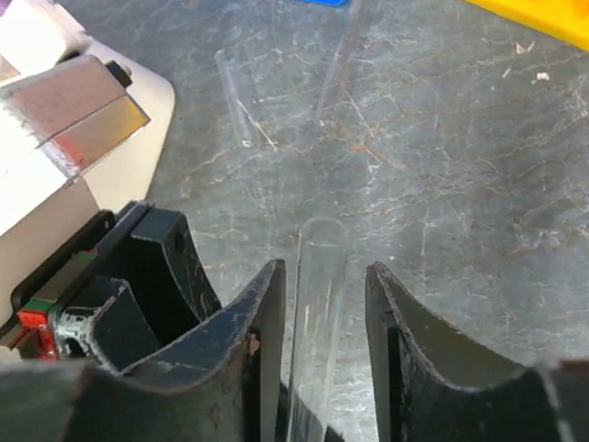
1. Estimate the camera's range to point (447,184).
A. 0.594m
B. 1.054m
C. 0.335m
C.
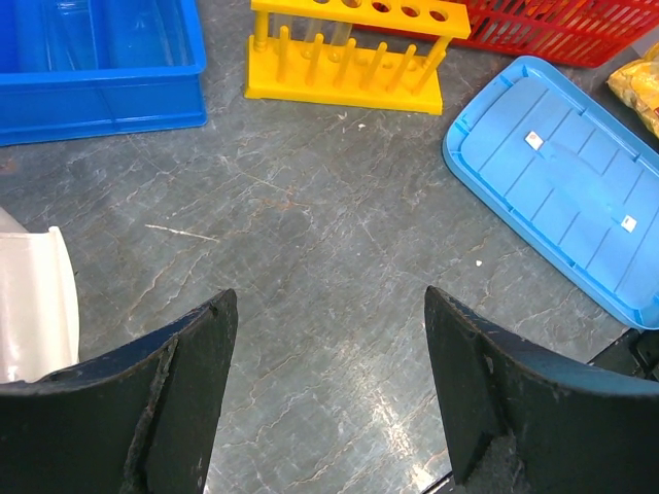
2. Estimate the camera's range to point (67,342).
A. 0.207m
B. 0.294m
A.
